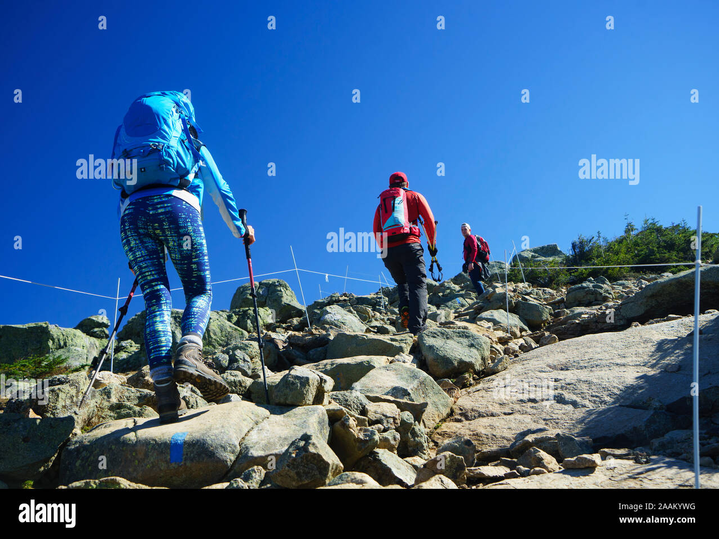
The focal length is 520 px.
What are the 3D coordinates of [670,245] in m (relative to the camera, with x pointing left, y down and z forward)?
(-9.40, -0.72, 15.80)

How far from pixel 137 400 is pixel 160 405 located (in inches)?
41.0

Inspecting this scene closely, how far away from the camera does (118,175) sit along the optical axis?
3.84 m

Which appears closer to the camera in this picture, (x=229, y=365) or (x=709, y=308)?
(x=229, y=365)

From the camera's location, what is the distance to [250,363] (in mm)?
5752

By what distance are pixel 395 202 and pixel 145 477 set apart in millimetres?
5628

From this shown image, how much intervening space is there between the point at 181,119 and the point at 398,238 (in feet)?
14.3

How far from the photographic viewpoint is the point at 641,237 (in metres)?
17.6

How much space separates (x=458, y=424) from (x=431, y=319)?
535 centimetres

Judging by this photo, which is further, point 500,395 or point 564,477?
point 500,395

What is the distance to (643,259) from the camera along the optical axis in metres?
15.4

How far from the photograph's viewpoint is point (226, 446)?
3.22 meters

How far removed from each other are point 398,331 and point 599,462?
557cm

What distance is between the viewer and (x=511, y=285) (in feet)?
46.0

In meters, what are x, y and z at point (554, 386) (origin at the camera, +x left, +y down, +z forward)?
(-1.85, 1.11, 4.97)

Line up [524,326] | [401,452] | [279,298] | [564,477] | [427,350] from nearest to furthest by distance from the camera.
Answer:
[564,477], [401,452], [427,350], [524,326], [279,298]

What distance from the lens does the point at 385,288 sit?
714 inches

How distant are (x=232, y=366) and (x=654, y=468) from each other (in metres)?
4.03

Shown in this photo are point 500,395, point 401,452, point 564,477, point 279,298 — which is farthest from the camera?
point 279,298

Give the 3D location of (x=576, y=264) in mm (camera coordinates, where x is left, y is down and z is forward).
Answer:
(-7264, -177, 17488)

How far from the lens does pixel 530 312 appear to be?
30.2 ft

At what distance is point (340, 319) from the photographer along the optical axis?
9.48 metres

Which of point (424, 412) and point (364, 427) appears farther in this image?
point (424, 412)
